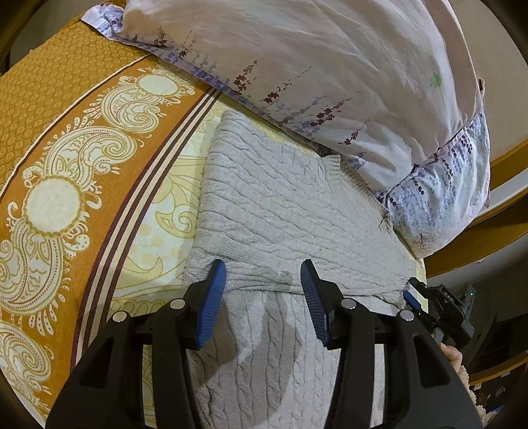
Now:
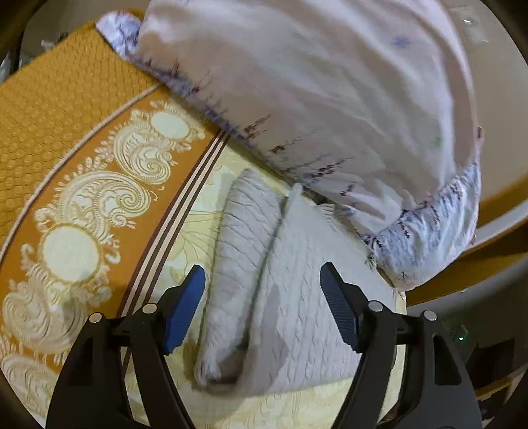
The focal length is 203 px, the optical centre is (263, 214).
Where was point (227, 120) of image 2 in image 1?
[217, 76]
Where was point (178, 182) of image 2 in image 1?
[166, 130]
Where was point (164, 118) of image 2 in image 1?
[152, 79]
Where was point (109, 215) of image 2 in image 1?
[93, 164]
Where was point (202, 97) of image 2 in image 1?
[189, 59]
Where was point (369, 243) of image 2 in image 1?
[382, 201]
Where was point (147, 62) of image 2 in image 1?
[134, 38]
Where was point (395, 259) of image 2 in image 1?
[411, 219]
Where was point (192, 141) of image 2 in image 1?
[182, 97]
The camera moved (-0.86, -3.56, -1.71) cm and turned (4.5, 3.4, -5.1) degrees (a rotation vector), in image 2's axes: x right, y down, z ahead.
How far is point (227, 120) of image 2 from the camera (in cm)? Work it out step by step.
Same point in image 1: (217, 76)
Lens distortion: too large to triangulate
Depth ≈ 20.2 cm
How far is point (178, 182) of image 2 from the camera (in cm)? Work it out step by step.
Same point in image 1: (166, 130)
Lens distortion: too large to triangulate
Depth ≈ 15.4 cm
